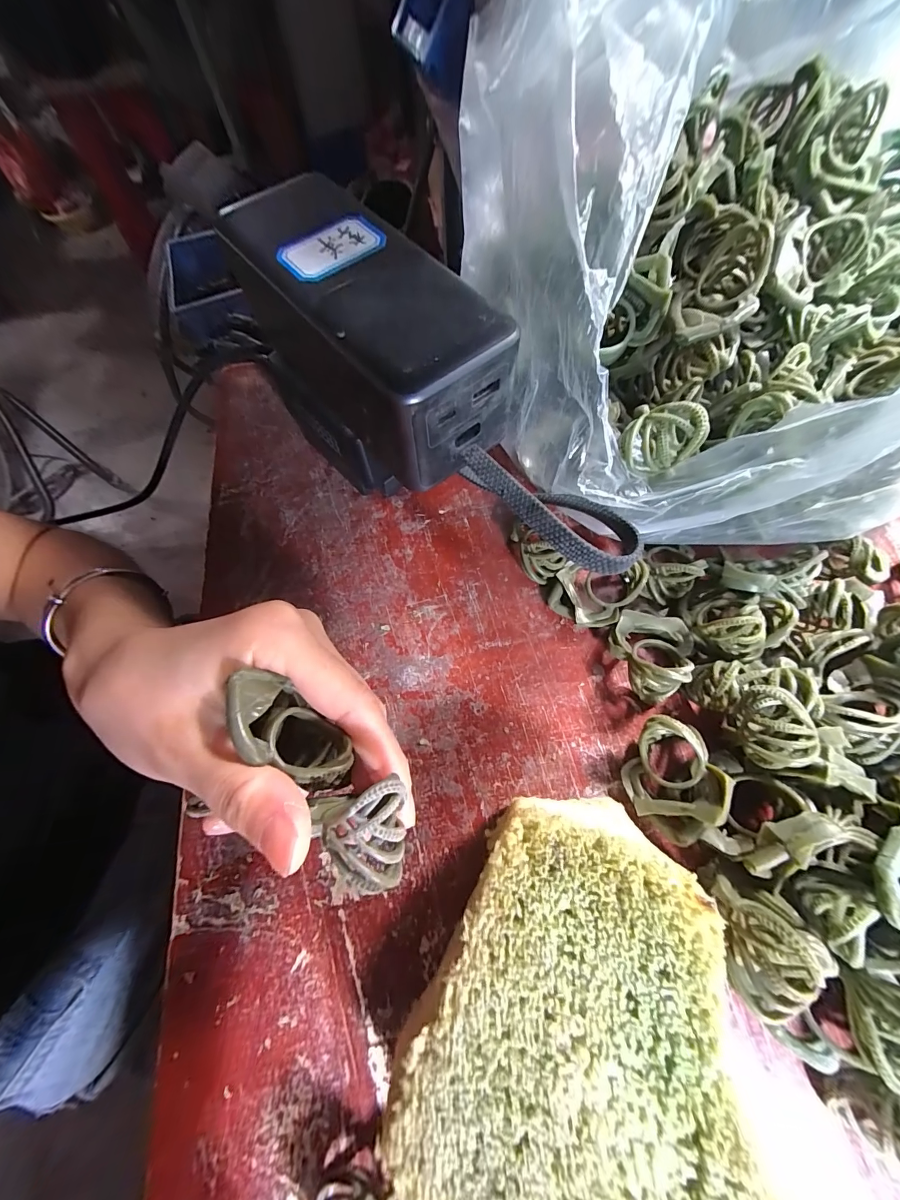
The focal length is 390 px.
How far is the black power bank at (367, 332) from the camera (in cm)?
15.3
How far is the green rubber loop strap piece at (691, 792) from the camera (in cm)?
15.1
